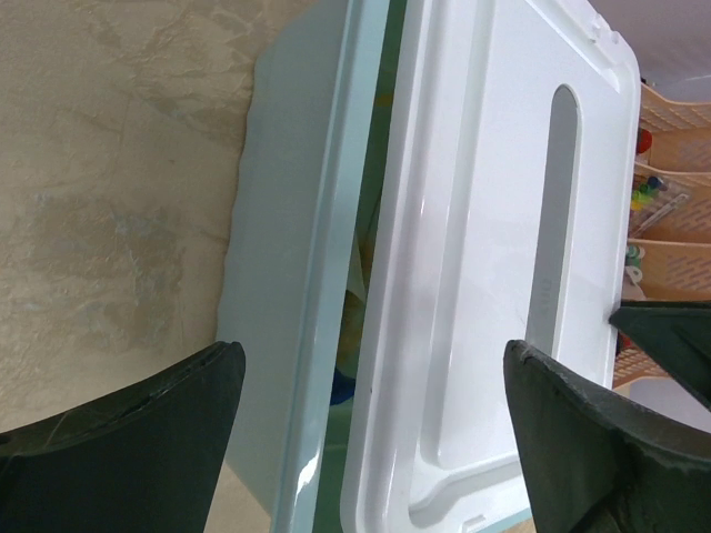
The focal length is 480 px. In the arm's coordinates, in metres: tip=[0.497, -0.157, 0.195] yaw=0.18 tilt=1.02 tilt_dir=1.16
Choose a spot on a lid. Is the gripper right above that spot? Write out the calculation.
Lid: at (497, 201)
Spot straight below the gripper: (313, 336)
Gap right in the picture ≈ 0.081 m
Gap up in the picture ≈ 0.052 m
Picture right, in the arm's axes = (cos(yaw), sin(yaw)) = (cos(0.18), sin(0.18)) = (0.984, 0.179)
Picture up, in the arm's axes = (-sin(yaw), cos(yaw)) = (-0.179, 0.984)
Move = gap right * picture right + gap up * picture up = 0.081 * (0.984, 0.179) + 0.052 * (-0.179, 0.984) = (0.070, 0.066) m
Goal = tip + move = (0.497, -0.157) + (0.070, 0.066) = (0.567, -0.091) m
Length of the move = sqrt(0.070^2 + 0.066^2) = 0.096 m
Lined up (within 0.02 m)? 0.096 >= 0.02, so no
